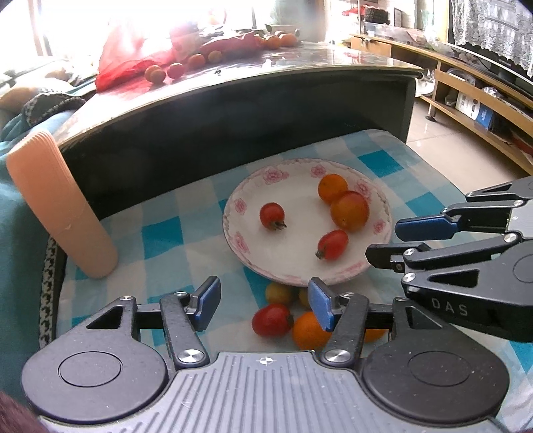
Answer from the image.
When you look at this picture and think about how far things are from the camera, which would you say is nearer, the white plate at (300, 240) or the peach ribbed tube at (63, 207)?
peach ribbed tube

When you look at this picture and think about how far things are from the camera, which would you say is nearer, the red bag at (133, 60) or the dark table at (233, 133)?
dark table

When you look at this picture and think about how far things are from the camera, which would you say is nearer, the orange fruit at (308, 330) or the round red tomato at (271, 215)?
orange fruit

